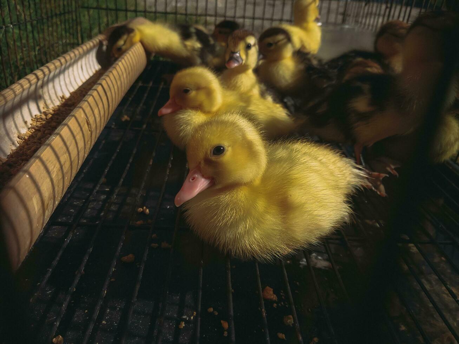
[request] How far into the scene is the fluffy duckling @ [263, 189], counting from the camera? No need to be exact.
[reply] 302 mm
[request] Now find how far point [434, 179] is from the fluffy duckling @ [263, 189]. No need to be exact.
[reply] 165 mm
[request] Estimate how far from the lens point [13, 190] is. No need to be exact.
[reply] 233 mm
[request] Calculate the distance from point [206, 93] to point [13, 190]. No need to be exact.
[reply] 190 mm
